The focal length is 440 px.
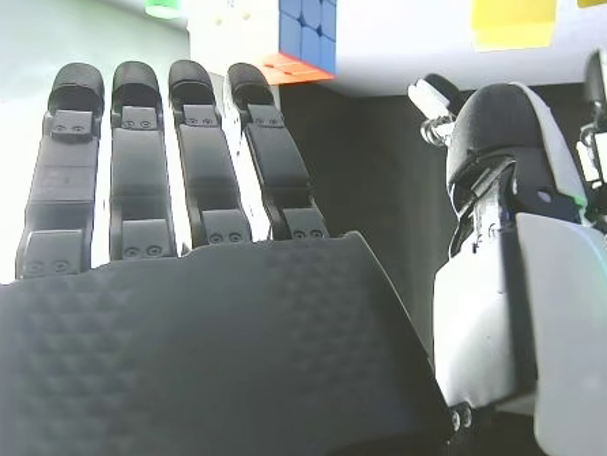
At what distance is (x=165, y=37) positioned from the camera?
0.574 meters

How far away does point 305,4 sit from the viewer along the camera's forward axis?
37.3 cm

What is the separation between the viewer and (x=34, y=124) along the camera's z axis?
17.03 inches

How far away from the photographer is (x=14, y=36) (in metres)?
0.414

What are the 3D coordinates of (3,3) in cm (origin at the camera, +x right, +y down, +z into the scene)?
(-29.0, -21.7, 40.5)

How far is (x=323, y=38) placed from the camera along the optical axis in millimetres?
404

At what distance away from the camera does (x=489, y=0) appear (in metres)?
0.376

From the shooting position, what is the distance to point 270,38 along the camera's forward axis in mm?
347

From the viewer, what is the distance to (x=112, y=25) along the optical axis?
1.651 ft

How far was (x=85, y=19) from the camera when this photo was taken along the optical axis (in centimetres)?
47.5
